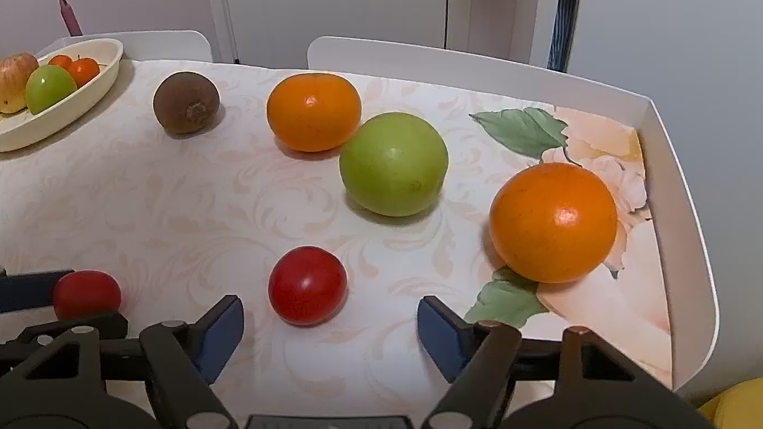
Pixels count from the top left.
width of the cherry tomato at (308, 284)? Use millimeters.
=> Something like 32 mm.
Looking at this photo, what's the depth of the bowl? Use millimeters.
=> Roughly 295 mm from the viewpoint.
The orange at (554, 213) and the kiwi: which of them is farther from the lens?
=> It would be the kiwi.
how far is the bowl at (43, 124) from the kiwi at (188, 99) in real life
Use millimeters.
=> Looks like 150 mm.
